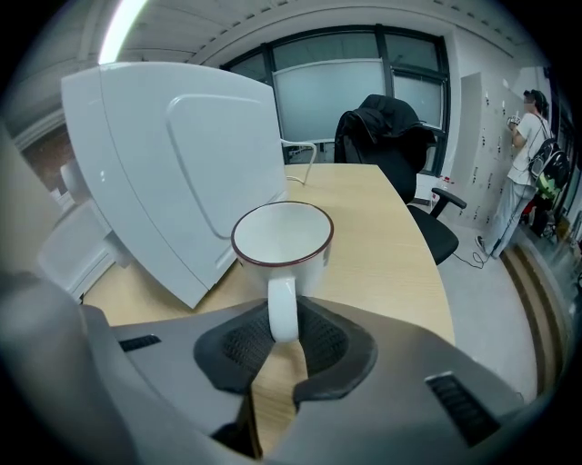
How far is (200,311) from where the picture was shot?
6.59 inches

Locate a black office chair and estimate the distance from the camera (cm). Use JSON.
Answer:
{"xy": [390, 146], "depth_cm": 62.4}

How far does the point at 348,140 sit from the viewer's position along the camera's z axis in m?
0.640

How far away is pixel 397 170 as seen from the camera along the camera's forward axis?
668 mm

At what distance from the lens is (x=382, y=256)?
192 mm

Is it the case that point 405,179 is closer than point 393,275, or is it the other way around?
point 393,275

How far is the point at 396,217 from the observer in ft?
0.849

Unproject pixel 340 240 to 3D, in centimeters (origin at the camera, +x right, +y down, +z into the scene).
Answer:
(8.6, 1.2, 23.4)

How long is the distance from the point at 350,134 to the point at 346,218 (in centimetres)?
63.5

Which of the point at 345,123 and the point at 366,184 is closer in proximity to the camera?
the point at 366,184

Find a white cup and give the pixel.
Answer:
[282, 241]

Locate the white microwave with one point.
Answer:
(173, 163)

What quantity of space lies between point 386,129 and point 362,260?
31.46 inches

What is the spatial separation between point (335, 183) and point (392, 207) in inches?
8.02

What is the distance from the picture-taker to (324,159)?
2185 millimetres

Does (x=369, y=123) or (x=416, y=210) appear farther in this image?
(x=416, y=210)

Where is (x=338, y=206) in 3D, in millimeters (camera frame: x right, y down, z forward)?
(115, -64, 321)

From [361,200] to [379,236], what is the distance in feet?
0.465

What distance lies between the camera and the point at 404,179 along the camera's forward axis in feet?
2.243

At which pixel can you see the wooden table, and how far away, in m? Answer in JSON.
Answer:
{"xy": [383, 254], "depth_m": 0.194}

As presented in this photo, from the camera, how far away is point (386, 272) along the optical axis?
17.1cm
